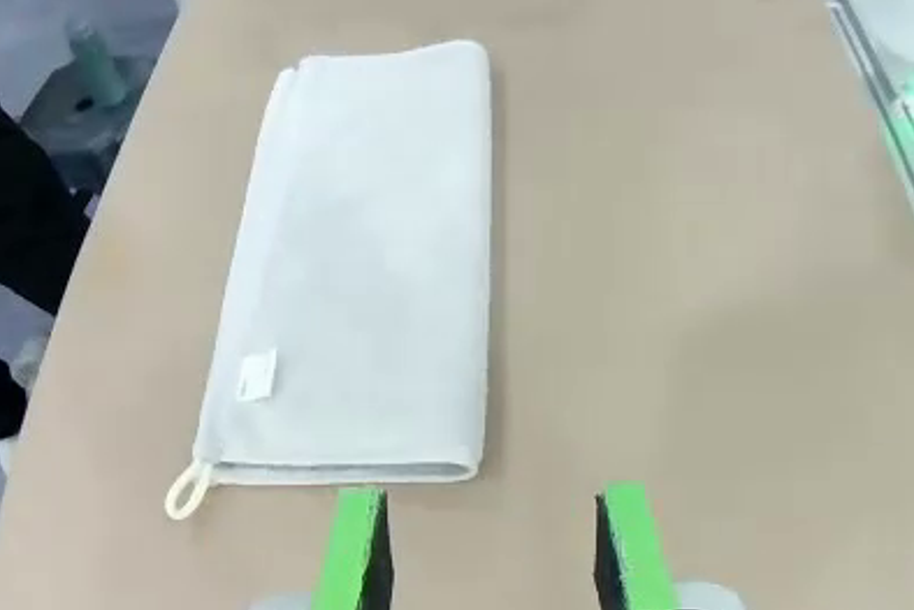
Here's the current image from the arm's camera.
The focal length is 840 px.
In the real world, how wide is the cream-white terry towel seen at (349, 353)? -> 171 millimeters
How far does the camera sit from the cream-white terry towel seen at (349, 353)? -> 499 millimeters
